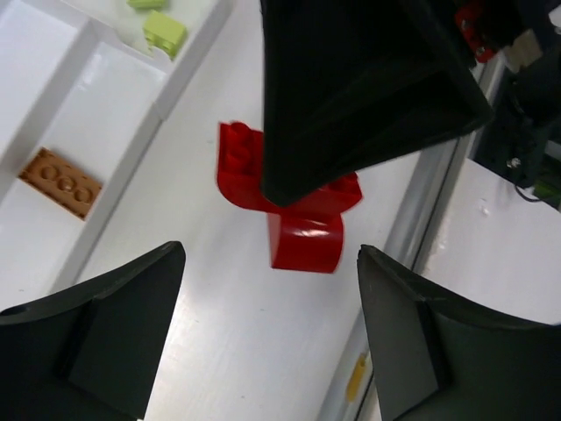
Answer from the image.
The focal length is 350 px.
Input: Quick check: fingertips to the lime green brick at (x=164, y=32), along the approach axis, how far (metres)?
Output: 0.220
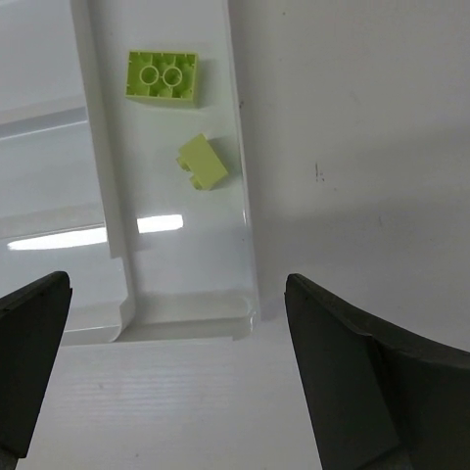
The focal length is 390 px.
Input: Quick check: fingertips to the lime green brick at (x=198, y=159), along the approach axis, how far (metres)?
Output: 0.114
